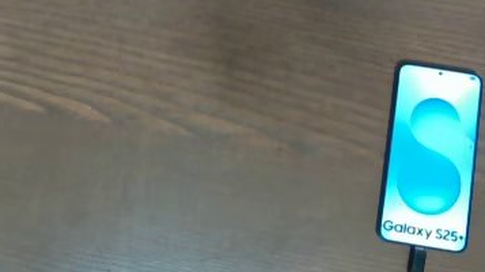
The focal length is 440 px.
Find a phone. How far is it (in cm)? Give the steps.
Position in the image: (427, 181)
Edges: (420, 244), (441, 66)
Apparent size = √((441 − 420)² + (244 − 66)²) = 179 px
True size ≈ 15.6 cm
Depth = focal length × true size / apparent size = 440 × 15.6 / 179 = 38.3 cm
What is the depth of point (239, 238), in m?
0.380
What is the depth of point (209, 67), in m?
0.398
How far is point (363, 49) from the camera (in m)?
0.399
